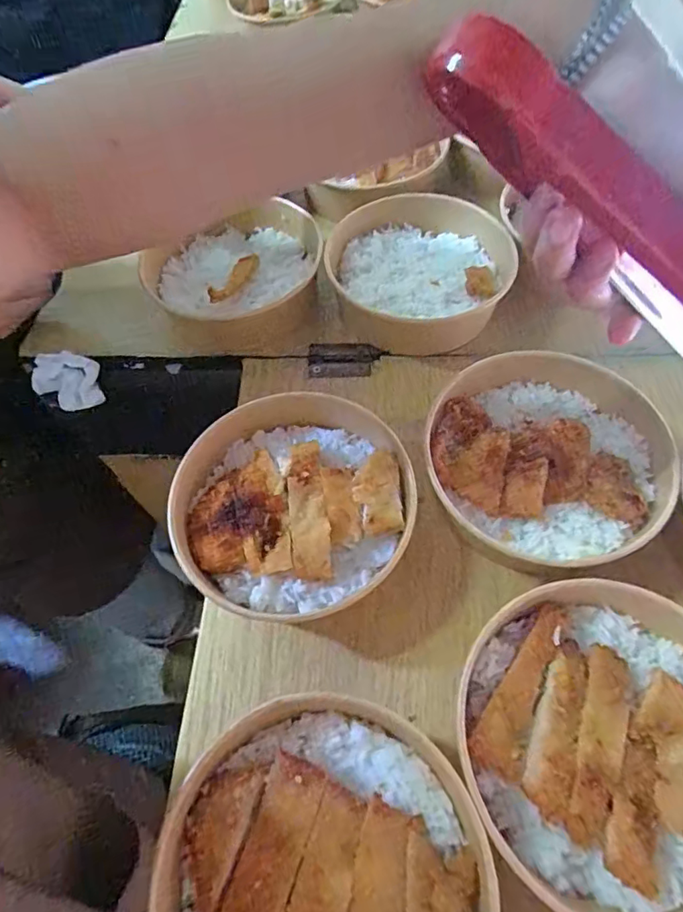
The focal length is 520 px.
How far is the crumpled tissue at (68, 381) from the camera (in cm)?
43.1
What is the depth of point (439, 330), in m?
0.398
